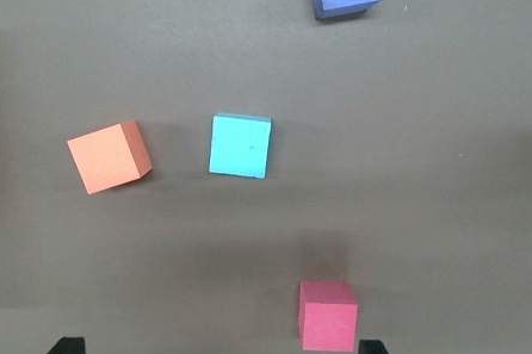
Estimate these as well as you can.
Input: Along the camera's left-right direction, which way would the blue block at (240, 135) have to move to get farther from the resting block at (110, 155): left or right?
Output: right
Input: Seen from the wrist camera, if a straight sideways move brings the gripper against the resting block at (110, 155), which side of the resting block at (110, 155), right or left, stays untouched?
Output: left
